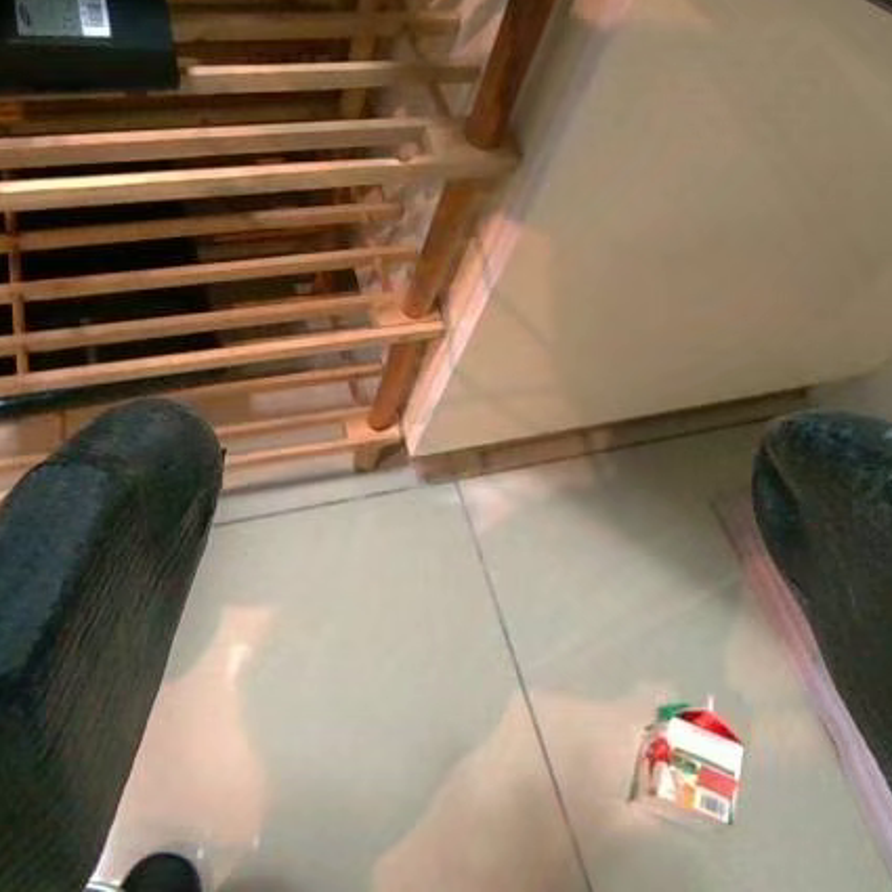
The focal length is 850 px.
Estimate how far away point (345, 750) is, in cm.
73.0
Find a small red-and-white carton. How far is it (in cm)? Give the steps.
Pixel: (689, 762)
Edges: (639, 747), (741, 769)
Size in pixels = √((741 − 639)² + (769 − 747)²) = 104 px
True size ≈ 9.3 cm
Distance from the camera = focal length × true size / size in pixels = 850 × 9.3 / 104 = 76.0 cm
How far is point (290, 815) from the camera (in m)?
0.695
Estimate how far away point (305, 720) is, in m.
0.736
